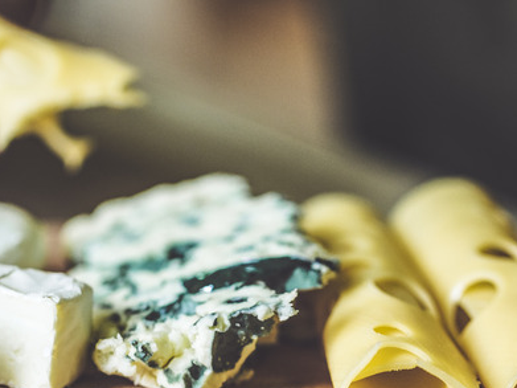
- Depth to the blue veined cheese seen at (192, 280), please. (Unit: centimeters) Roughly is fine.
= 39
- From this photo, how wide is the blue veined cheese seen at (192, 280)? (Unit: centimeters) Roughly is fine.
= 6
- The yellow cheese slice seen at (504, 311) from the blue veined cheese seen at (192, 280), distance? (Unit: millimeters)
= 82
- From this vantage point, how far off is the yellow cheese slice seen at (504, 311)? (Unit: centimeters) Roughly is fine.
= 38
